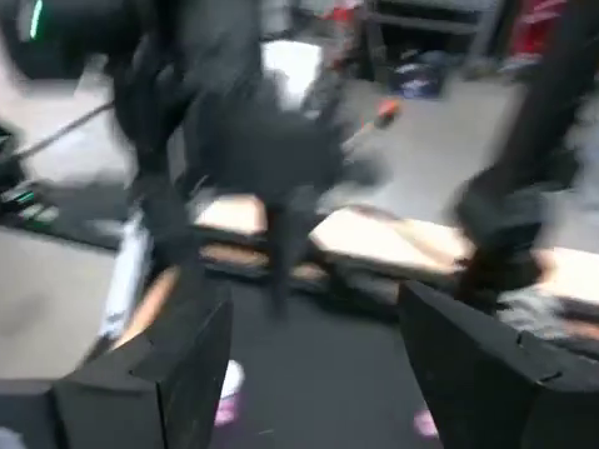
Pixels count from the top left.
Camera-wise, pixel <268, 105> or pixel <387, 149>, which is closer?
Pixel <268, 105>
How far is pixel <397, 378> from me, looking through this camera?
0.4 m
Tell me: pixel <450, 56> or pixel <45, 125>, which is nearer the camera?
Pixel <45, 125>
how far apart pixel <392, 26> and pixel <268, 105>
3.5 m
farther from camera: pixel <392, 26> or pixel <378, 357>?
Pixel <392, 26>
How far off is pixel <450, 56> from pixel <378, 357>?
3.7 m
